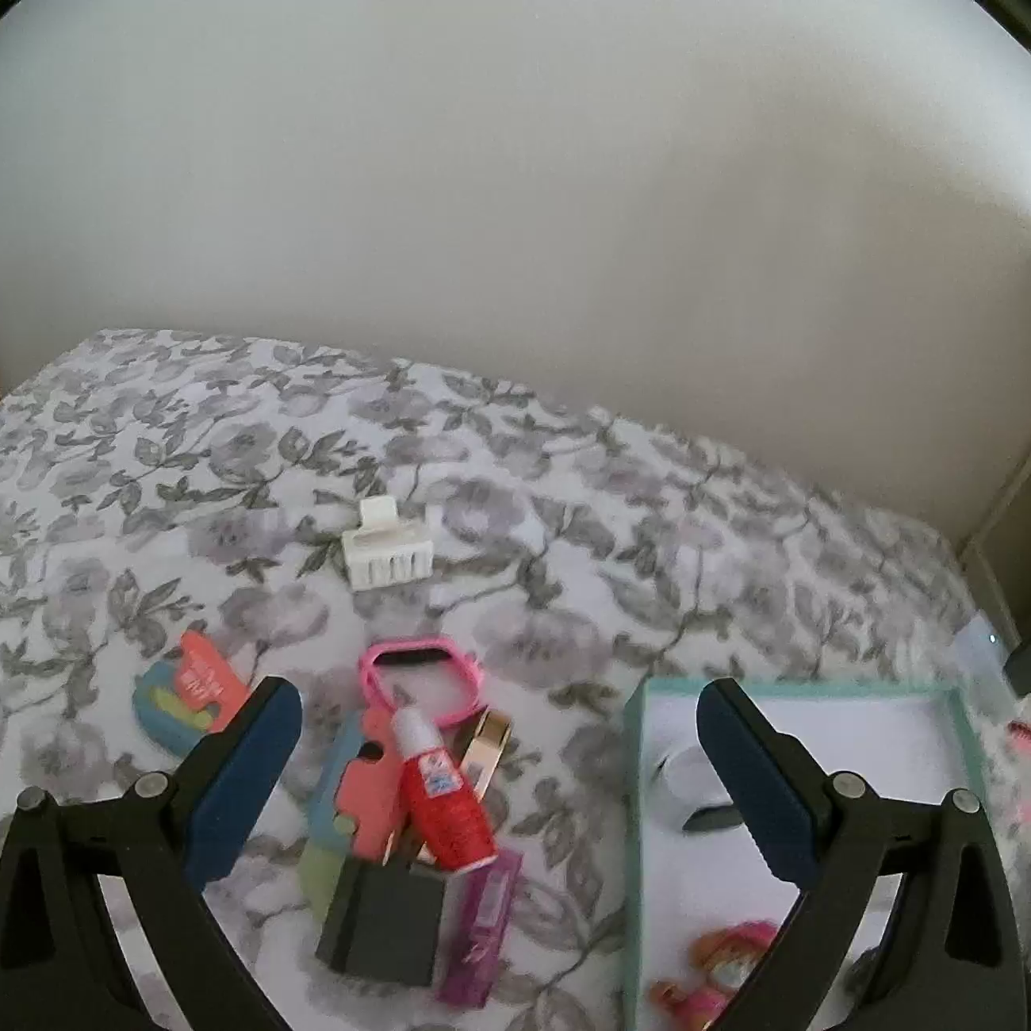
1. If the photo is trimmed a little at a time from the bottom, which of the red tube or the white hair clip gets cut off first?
the red tube
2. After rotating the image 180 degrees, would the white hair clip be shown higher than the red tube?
no
